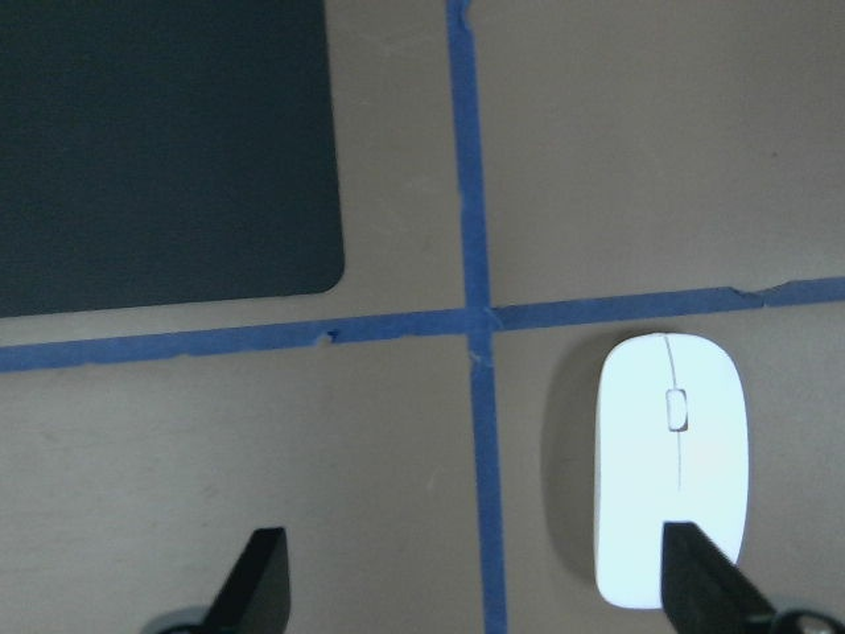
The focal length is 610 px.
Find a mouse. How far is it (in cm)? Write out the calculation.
Pixel: (670, 403)
Endpoints: (596, 470), (747, 470)
Size in the image = 747 - 596 = 151 px
Real size ~ 5.8 cm
Depth = focal length * real size / size in the image = 610 * 5.8 / 151 = 23.4 cm
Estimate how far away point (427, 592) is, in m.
0.257
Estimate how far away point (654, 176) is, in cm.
23.9
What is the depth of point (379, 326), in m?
0.241
